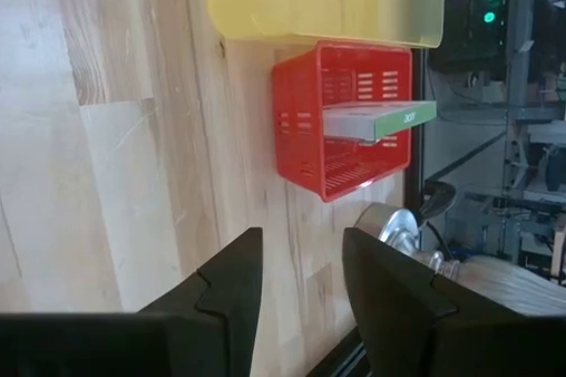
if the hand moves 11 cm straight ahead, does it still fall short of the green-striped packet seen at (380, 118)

yes

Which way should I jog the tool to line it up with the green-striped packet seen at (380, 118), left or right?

Should be right.

